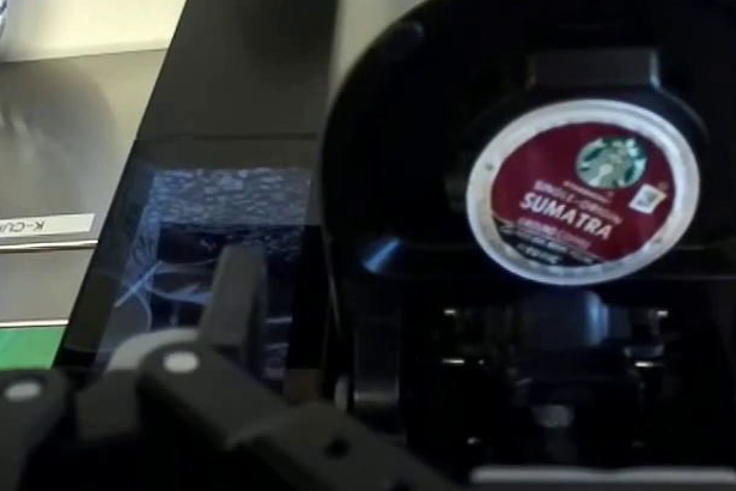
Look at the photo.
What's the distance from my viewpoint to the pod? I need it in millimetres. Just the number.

194

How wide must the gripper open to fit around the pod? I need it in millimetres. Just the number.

51

